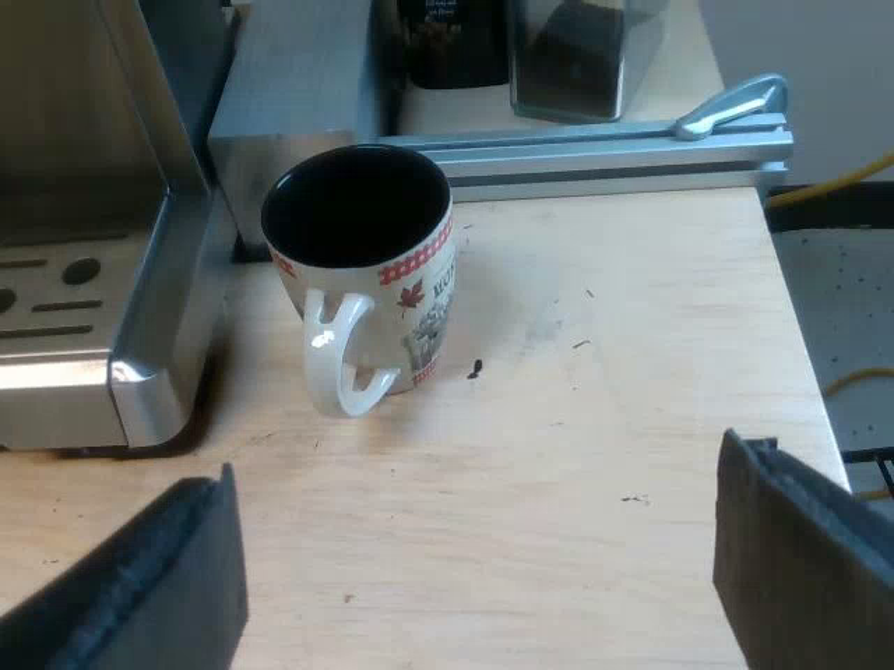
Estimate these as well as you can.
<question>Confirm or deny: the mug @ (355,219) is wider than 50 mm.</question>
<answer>Yes</answer>
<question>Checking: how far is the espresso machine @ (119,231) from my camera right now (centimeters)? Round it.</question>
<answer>43 cm</answer>
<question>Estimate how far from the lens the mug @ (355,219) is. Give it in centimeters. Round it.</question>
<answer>41 cm</answer>
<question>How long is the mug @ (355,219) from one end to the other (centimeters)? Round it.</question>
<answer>12 cm</answer>
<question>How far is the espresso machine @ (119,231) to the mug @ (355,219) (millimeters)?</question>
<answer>122 mm</answer>
